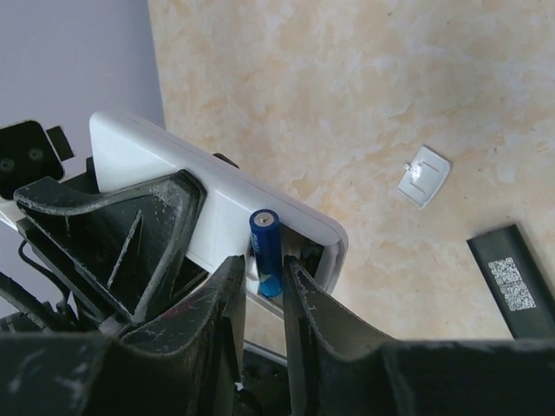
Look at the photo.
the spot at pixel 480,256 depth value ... 30.6 centimeters.
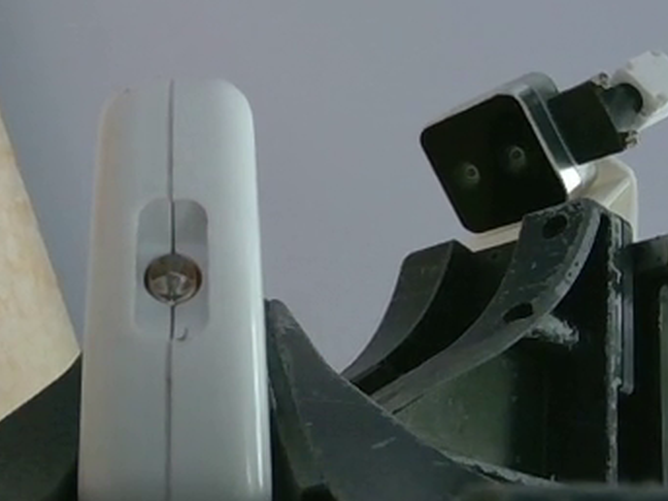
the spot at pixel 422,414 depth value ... 18.4 centimeters.
